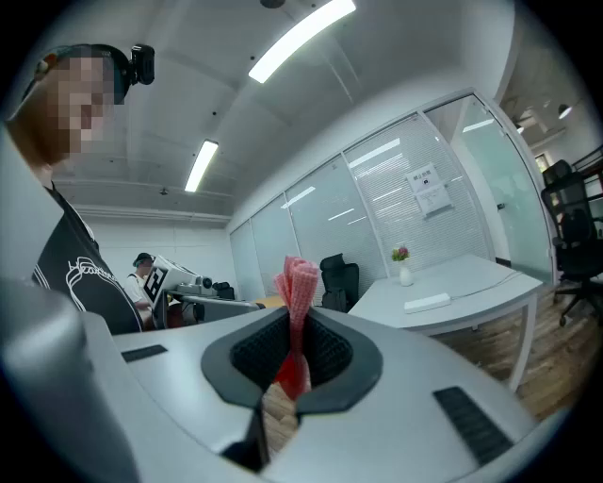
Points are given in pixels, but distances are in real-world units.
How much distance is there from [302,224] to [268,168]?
5.001 feet

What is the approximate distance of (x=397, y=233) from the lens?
4.504 ft

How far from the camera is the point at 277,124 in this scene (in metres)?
2.417

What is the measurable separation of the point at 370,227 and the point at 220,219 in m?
3.725

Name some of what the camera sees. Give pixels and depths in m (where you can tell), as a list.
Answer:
- cloth (298,293): 0.089 m
- strip (427,303)

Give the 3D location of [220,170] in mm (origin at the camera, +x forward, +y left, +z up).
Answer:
(3117, 1940, 1691)

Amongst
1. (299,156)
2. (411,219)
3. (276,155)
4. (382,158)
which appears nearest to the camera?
(411,219)

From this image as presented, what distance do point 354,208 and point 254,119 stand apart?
8.093 ft

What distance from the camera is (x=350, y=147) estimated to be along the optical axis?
1677 mm

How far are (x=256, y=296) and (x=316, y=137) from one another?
3360 millimetres

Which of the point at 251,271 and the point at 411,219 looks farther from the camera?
the point at 251,271

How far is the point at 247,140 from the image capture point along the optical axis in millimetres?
2573

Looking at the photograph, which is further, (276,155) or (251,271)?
(251,271)

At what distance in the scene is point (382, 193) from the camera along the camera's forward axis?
1.468m

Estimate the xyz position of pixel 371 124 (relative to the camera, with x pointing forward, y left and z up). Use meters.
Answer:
(1.469, -0.966, 1.492)

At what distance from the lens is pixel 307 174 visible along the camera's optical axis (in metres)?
2.122

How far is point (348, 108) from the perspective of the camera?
165.7 centimetres

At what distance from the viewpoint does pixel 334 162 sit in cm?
184.0
